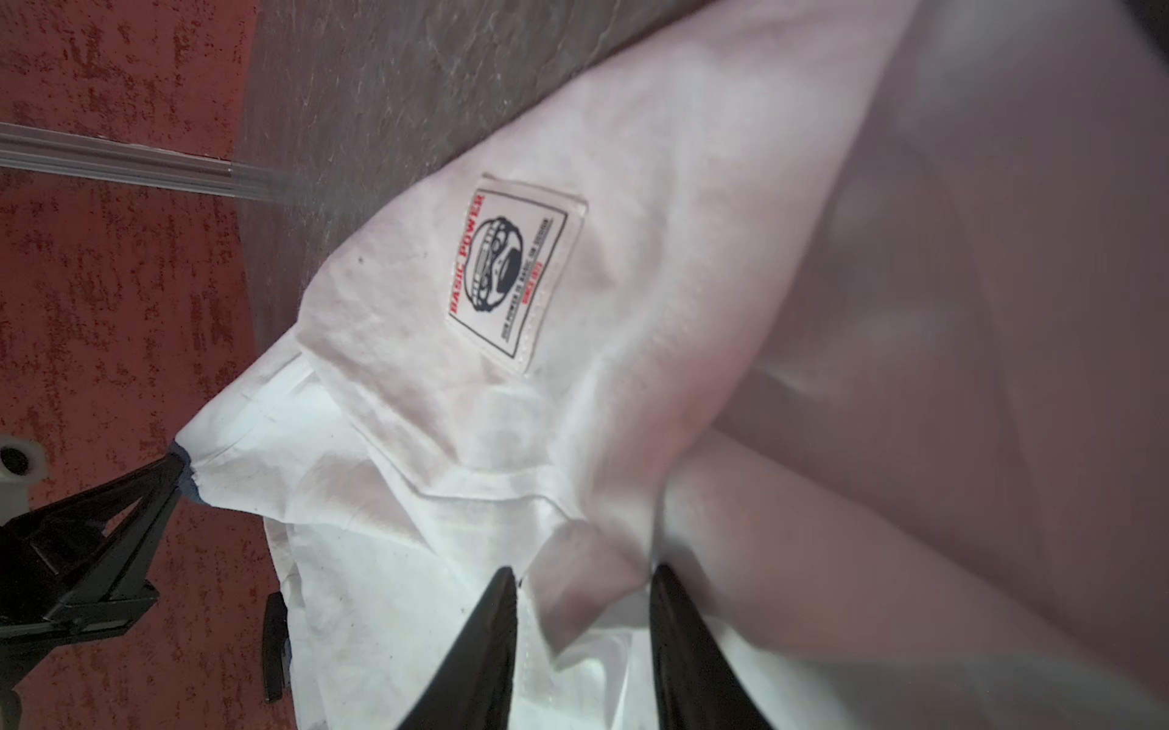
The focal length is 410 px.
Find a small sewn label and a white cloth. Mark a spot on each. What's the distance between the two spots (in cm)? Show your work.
Small sewn label: pixel (521, 226), depth ~ 10.5 cm
White cloth: pixel (891, 485), depth ~ 7.4 cm
Offset in the image plane ~ 8.8 cm
Depth offset = 10.5 - 7.4 = 3.1 cm
Straight-line distance = sqrt(offset in the image plane**2 + depth offset**2) = sqrt(8.8**2 + 3.1**2) = 9.3 cm
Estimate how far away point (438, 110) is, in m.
0.170
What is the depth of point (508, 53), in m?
0.136
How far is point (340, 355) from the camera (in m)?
0.149
